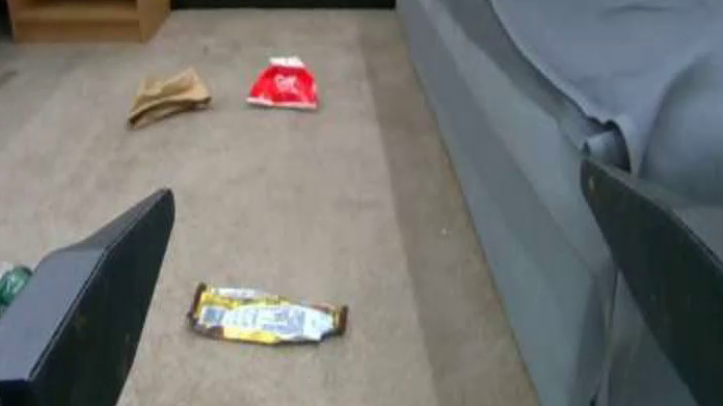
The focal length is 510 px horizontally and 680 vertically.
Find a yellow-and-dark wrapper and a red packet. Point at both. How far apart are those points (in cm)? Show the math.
Yellow-and-dark wrapper: pixel (267, 315), depth ≈ 67.0 cm
Red packet: pixel (285, 81), depth ≈ 120.3 cm
Gap across the image ≈ 27.0 cm
Depth gap = 120.3 - 67.0 = 53.3 cm
Distance = sqrt(gap across the image^2 + depth gap^2) = sqrt(27.0^2 + 53.3^2) = 59.7 cm
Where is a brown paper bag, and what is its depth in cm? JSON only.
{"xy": [169, 95], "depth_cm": 114.7}
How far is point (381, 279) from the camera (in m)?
0.738
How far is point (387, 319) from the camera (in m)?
0.679
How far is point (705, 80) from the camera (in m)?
0.415
